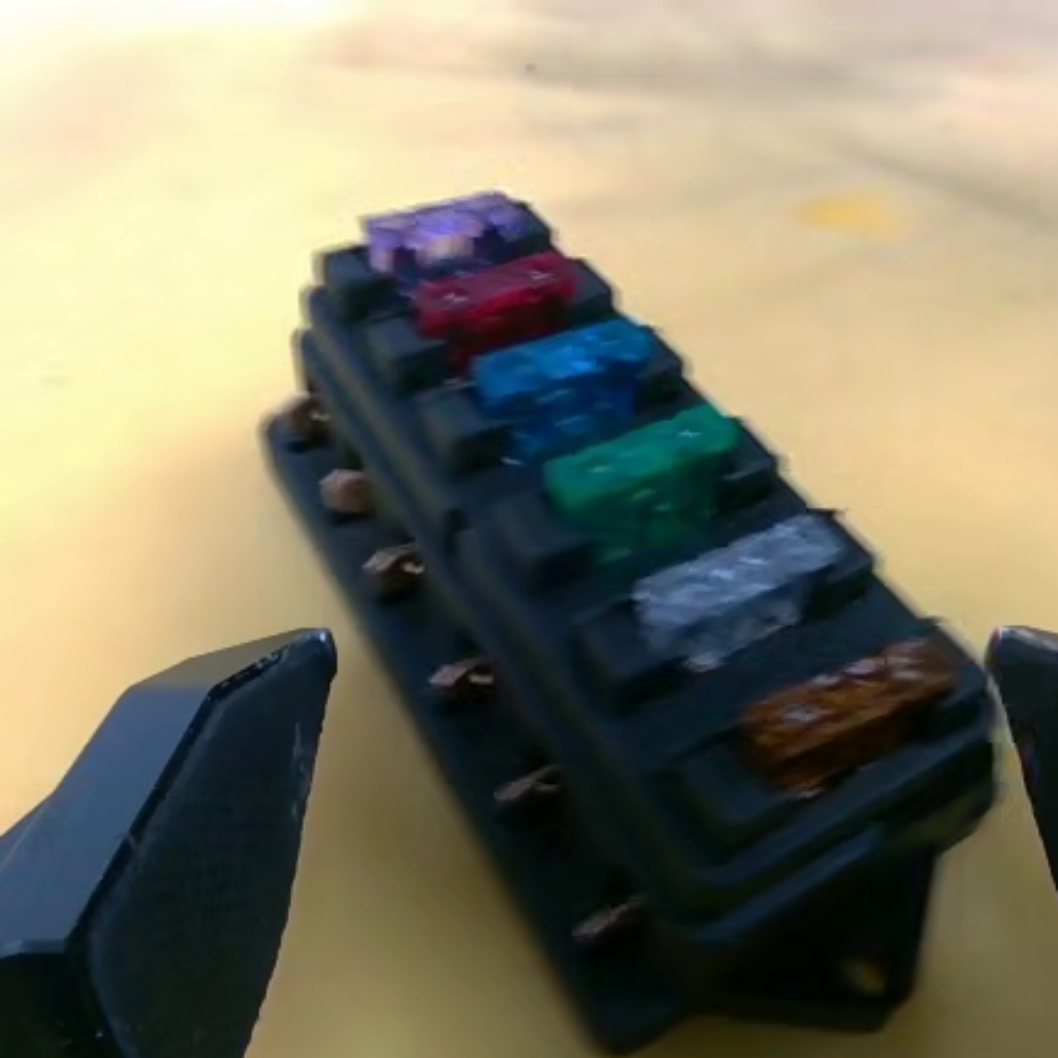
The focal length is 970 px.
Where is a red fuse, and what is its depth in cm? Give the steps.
Position in the image: (509, 304)
Endpoints: (421, 329), (575, 290)
Span in the image = √((575 − 421)² + (329 − 290)²) = 159 px
Actual span ≈ 2.1 cm
Depth = focal length × actual span / span in the image = 970 × 2.1 / 159 = 12.8 cm
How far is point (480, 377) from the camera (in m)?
0.116
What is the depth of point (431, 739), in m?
0.115
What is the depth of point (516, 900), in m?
0.103
